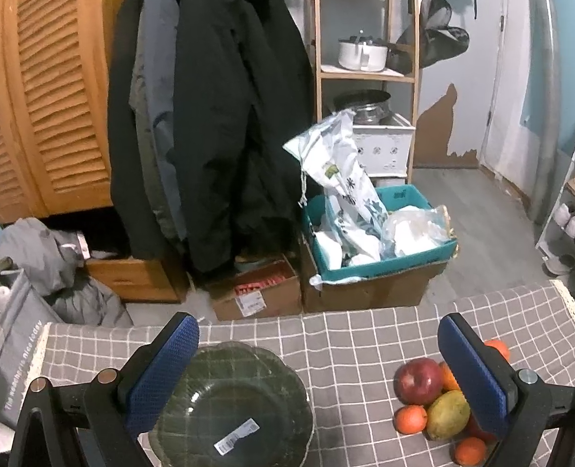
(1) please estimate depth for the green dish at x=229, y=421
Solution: 35.4 centimeters
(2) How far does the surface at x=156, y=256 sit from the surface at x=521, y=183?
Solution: 197.2 centimeters
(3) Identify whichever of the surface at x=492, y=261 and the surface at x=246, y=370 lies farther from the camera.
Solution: the surface at x=492, y=261
